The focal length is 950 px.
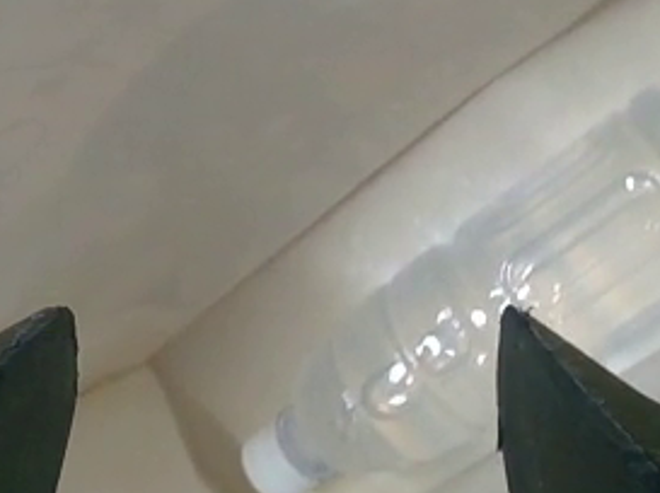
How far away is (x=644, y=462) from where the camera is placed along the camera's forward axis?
0.087m

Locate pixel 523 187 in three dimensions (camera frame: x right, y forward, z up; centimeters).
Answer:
(6.8, 33.4, 2.1)

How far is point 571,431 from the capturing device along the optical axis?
0.337 ft

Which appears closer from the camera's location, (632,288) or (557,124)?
(632,288)

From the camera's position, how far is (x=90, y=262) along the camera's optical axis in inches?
11.53

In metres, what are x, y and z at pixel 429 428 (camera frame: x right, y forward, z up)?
(0.034, 0.330, -0.062)

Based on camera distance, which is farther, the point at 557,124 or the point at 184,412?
the point at 184,412

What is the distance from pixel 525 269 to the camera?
1.015 feet

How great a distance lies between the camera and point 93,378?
0.370 meters

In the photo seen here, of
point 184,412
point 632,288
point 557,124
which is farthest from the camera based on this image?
point 184,412

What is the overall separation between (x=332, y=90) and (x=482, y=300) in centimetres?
8.6

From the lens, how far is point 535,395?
120 mm

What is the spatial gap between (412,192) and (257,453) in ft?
0.387

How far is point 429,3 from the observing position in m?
0.268

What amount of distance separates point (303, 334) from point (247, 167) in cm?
10.5

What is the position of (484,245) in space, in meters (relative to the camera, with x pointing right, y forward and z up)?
(0.052, 0.322, 0.001)

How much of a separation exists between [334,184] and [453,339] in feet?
0.271

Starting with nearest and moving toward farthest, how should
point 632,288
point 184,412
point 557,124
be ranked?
point 632,288 → point 557,124 → point 184,412

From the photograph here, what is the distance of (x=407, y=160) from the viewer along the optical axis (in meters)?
0.376

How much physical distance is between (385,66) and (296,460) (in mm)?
151

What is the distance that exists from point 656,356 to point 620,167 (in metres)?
0.076

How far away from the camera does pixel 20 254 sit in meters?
0.251
